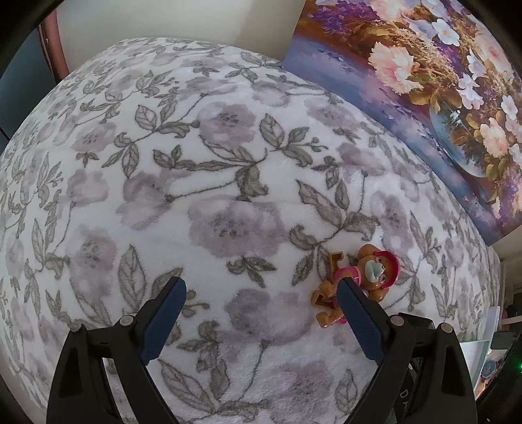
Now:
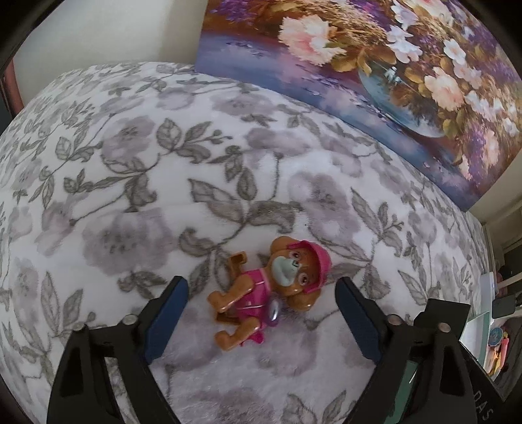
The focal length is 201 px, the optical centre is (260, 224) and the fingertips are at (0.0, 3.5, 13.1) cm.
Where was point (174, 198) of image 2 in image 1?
[284, 195]
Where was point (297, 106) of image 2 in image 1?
[374, 126]
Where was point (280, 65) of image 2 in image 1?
[365, 84]
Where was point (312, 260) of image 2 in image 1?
[390, 266]
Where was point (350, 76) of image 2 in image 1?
[422, 110]
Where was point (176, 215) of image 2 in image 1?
[288, 211]
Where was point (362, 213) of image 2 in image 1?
[415, 233]
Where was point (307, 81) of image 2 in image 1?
[386, 105]
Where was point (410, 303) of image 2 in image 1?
[435, 313]
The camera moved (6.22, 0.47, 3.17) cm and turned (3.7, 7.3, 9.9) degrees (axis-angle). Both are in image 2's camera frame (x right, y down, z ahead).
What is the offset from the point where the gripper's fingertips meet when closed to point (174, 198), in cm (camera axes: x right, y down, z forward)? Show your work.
Match in image 1: (284, 195)
Lens distortion: too large to triangulate
Depth ≈ 14.4 cm
Right of the camera ≈ -6.7 cm
Down from the camera ≈ -2.0 cm
Offset = (right, down, depth) - fingertips = (-6.7, -2.0, 14.4) - (0.0, 3.5, 13.1) = (-6.7, -5.5, 1.3) cm
Would closing now pinch that exact spot? no
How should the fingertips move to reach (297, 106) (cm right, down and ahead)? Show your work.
Match in image 1: (374, 126)
Lens distortion: too large to triangulate
Depth ≈ 23.3 cm
Right of the camera ≈ 5.0 cm
Down from the camera ≈ -15.8 cm
Offset = (right, down, depth) - fingertips = (5.0, -15.8, 23.3) - (0.0, 3.5, 13.1) = (5.0, -19.3, 10.2) cm
Would closing now pinch that exact spot? no
